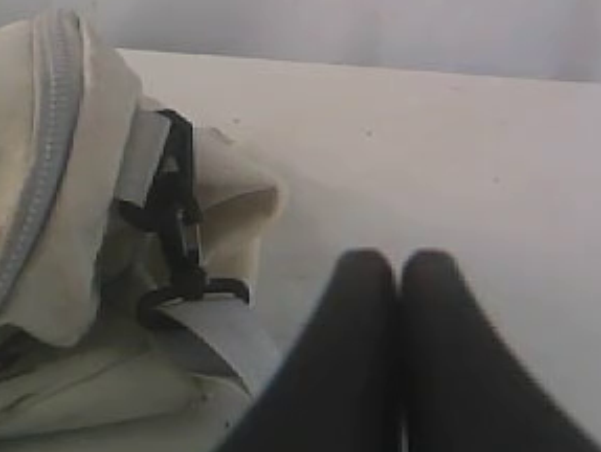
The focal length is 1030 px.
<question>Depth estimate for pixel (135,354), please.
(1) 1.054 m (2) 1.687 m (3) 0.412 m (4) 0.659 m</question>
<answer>(3) 0.412 m</answer>
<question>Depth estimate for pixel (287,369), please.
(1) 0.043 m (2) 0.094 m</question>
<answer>(2) 0.094 m</answer>
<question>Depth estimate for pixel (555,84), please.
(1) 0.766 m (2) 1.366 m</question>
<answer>(1) 0.766 m</answer>
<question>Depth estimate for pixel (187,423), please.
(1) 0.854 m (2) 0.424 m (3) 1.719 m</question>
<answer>(2) 0.424 m</answer>
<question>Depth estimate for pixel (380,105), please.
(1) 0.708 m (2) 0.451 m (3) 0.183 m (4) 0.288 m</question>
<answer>(1) 0.708 m</answer>
